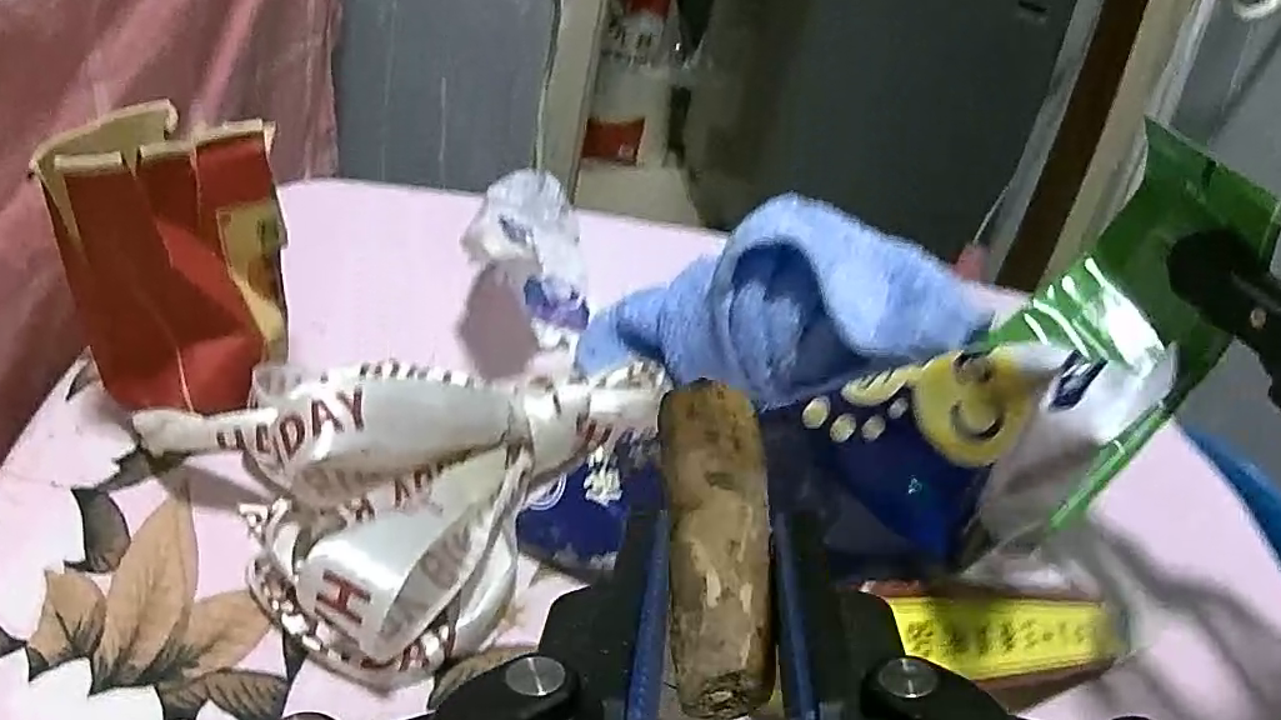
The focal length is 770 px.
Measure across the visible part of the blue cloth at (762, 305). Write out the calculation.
Real size: about 12.2 cm
Endpoints: (577, 363), (929, 254)
Size in the image = sqrt((929 - 577)^2 + (363 - 254)^2) = 368 px
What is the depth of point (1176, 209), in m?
0.185
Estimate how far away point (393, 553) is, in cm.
13.5
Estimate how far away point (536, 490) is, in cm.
20.3
